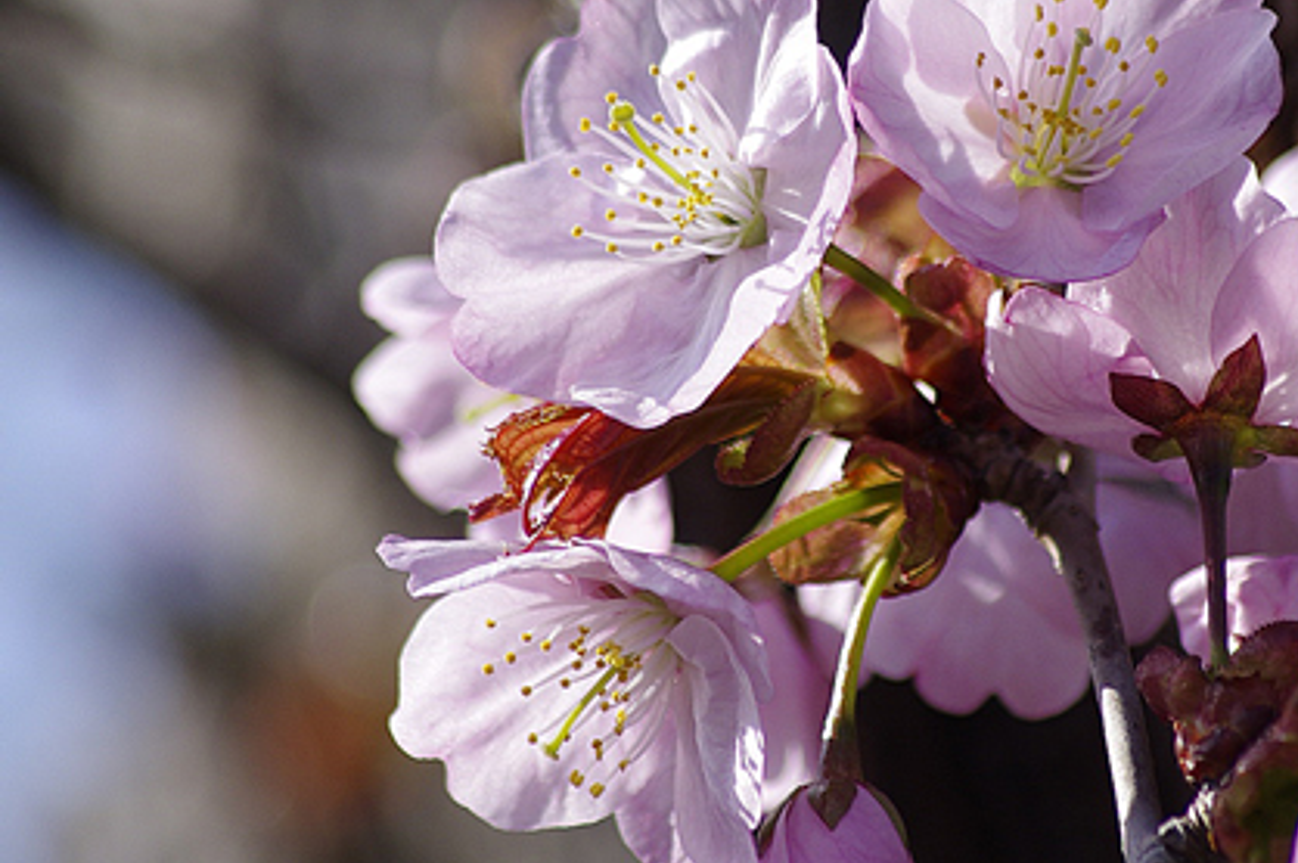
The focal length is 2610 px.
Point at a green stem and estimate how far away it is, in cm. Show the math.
Pixel: (849, 681)
Opposite edges: (833, 821), (895, 535)
Size in pixels = sqrt((895 - 833)^2 + (821 - 535)^2) = 293 px
Actual size: about 1.9 cm
Depth = focal length * actual size / size in pixels = 2610 * 1.9 / 293 = 16.9 cm
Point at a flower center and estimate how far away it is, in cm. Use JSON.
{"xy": [1069, 94], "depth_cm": 17.4}
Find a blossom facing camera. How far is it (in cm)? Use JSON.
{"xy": [656, 184], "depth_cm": 18.6}
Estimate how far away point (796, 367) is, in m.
0.173
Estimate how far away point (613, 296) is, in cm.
17.6
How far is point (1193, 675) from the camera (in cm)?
15.7
